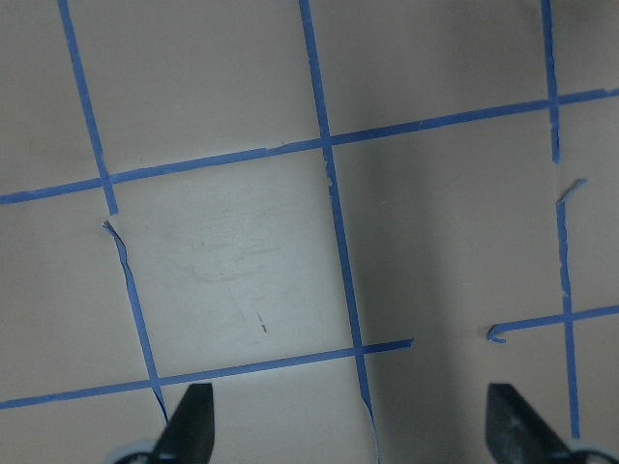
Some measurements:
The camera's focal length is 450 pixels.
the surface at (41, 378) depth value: 0.523 m
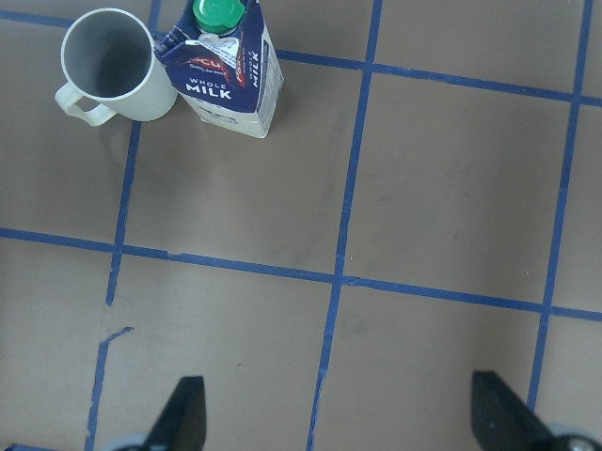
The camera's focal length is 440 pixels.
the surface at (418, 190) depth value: 0.487 m
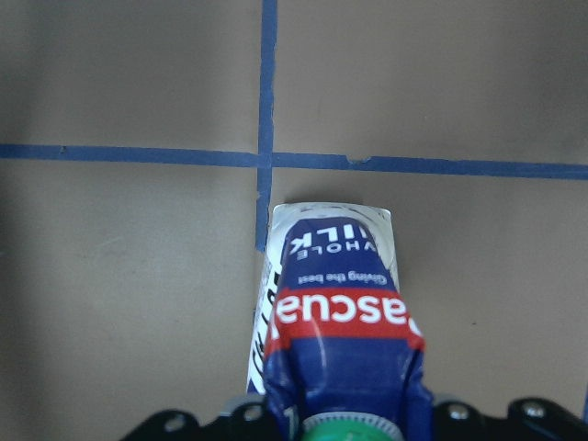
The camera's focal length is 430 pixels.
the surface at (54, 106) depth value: 0.288 m
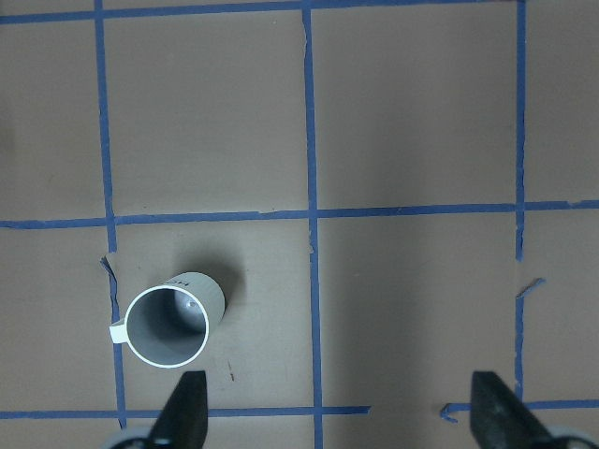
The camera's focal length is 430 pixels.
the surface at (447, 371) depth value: 0.518 m
